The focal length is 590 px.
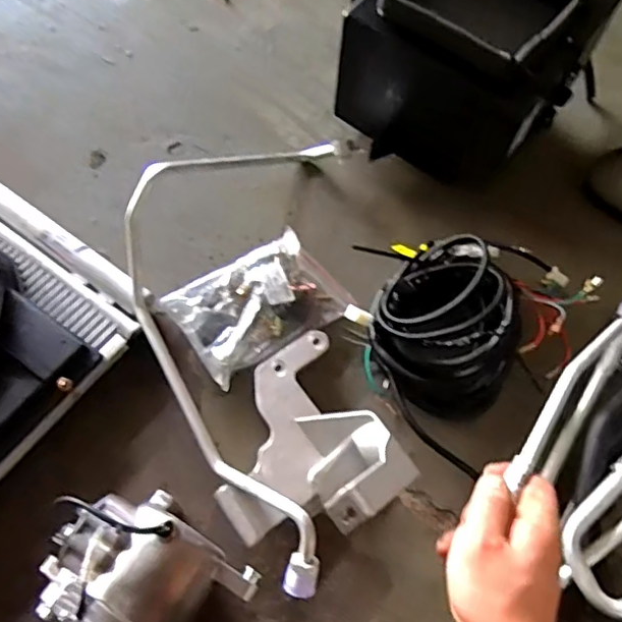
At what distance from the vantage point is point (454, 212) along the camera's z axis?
710mm

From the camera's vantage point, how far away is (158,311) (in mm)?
661

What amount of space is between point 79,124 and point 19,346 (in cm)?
33.1

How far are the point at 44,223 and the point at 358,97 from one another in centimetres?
39.2

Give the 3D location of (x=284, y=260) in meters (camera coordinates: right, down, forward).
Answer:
(-0.030, -0.058, 0.674)

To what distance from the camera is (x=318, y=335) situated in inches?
24.85

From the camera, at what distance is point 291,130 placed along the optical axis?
784 mm

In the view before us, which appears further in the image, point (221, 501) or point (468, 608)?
point (221, 501)

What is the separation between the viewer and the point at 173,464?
23.43 inches

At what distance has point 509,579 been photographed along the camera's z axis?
355 millimetres

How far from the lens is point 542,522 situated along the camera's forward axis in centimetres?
37.7

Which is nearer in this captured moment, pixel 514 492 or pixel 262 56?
pixel 514 492

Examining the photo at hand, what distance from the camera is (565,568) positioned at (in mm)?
526

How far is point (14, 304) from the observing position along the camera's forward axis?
60.9 centimetres

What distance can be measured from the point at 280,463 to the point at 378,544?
12.4 cm

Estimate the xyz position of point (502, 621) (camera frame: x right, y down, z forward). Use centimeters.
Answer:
(11.3, 18.3, 34.9)

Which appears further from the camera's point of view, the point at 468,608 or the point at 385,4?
the point at 385,4

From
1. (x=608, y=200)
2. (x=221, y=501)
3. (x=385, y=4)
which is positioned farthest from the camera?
(x=608, y=200)

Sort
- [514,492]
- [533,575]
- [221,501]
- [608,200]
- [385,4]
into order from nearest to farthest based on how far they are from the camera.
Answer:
[533,575]
[514,492]
[221,501]
[385,4]
[608,200]

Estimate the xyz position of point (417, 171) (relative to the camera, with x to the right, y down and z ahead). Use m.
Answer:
(0.130, -0.170, 0.721)

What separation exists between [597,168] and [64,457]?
0.72m

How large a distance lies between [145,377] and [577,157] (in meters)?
0.61

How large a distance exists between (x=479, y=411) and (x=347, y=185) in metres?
0.31
